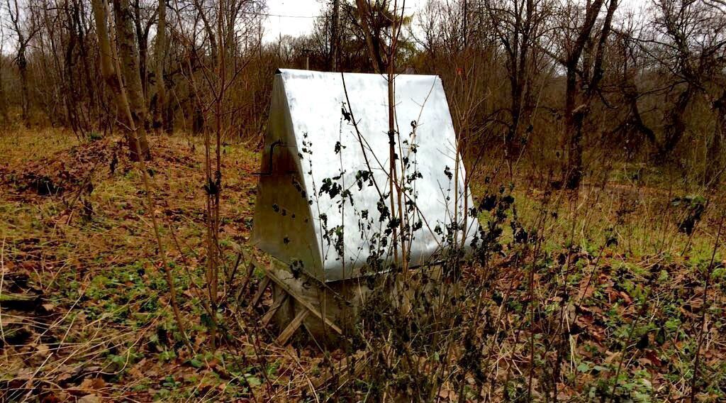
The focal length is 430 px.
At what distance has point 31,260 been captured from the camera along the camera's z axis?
3686 millimetres

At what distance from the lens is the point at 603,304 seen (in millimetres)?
3523

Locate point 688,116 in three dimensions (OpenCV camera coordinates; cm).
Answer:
(847, -222, 1105)

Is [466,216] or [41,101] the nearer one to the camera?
[466,216]

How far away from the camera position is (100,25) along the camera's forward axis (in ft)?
18.7

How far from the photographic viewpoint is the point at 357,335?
77.9 inches

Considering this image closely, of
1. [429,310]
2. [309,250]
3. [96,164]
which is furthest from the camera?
[96,164]

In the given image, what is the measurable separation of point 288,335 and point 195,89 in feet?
6.07

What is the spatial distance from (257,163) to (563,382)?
7.32 m

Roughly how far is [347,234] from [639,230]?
3910mm

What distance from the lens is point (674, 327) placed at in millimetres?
3100

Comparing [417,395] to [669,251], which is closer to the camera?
[417,395]

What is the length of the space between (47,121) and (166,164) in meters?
9.36

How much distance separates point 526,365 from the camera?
2.91 meters

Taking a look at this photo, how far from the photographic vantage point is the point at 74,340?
293 cm

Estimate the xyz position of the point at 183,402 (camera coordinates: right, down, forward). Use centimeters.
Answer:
(-105, 118, 249)

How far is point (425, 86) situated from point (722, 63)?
900 centimetres

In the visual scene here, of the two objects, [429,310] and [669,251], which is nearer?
[429,310]

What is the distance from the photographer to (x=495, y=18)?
31.4 ft

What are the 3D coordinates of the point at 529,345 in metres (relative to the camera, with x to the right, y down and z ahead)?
(1.14, 0.99, 2.92)

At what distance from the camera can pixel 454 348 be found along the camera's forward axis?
1913mm

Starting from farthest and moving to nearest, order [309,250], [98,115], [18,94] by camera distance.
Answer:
[18,94] > [98,115] > [309,250]

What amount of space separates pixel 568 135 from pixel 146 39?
12.5 m
